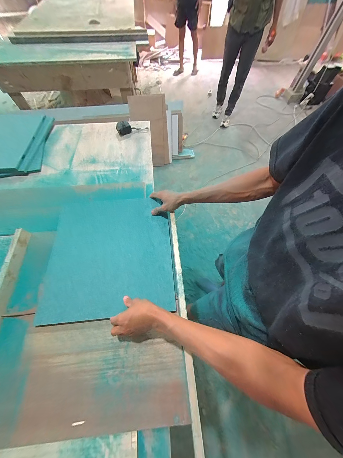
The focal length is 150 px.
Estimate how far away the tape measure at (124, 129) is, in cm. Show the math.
Edges: (120, 121), (126, 135)
Real size ≈ 7.8 cm
Size in the image = √((126 − 120)² + (135 − 121)²) = 15 px
Depth = focal length × real size / size in the image = 150 × 7.8 / 15 = 78.0 cm
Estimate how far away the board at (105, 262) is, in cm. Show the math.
Edges: (36, 310), (176, 310)
Real size ≈ 47.0 cm
Size in the image = 176 − 36 = 140 px
Depth = focal length × real size / size in the image = 150 × 47.0 / 140 = 50.4 cm
